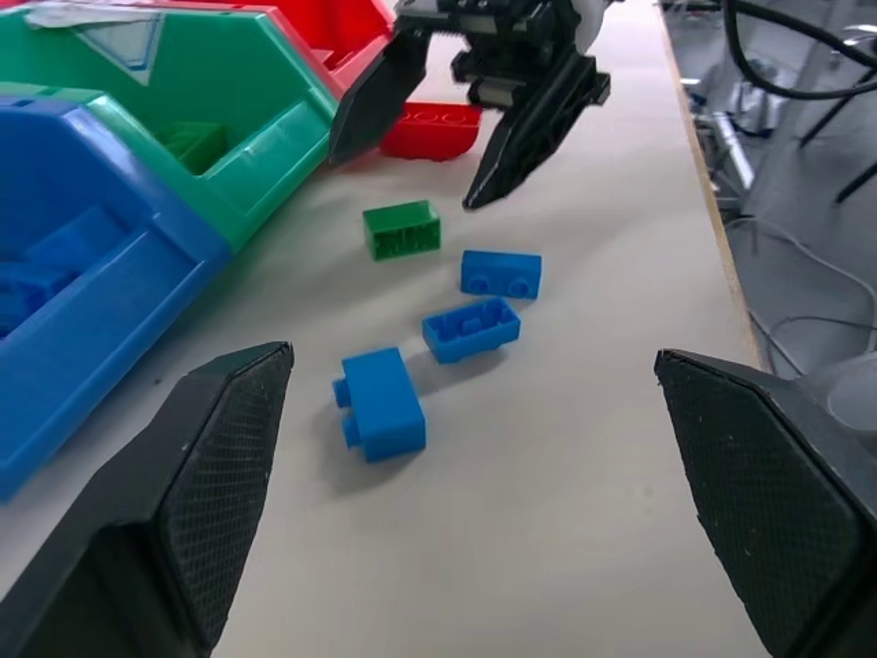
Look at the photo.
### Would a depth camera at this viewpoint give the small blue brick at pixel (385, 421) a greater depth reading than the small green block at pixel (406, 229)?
no

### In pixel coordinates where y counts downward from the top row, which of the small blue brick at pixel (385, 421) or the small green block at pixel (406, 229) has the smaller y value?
the small green block

